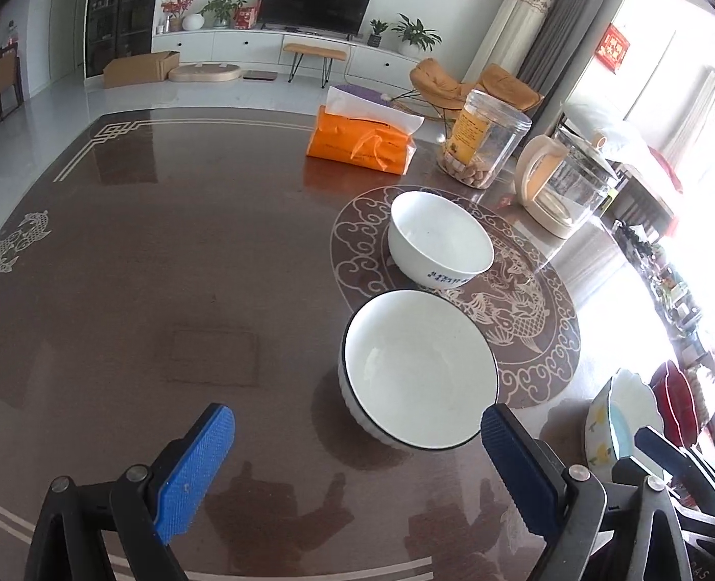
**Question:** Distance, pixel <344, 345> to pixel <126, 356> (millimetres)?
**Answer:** 172 millimetres

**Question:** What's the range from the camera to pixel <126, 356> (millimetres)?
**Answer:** 191 millimetres

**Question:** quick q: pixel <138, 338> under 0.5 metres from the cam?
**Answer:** yep

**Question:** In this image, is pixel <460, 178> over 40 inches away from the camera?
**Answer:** nope

